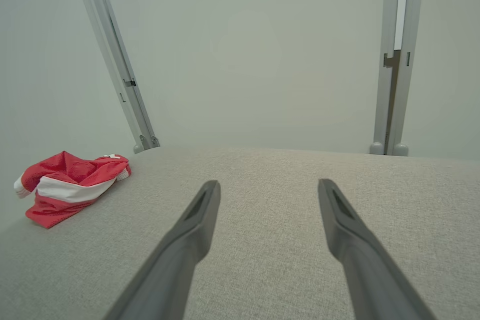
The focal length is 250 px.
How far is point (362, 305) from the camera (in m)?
0.065
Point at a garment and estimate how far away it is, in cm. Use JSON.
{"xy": [70, 179], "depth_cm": 39.4}
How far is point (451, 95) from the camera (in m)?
0.648
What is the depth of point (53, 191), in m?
0.387
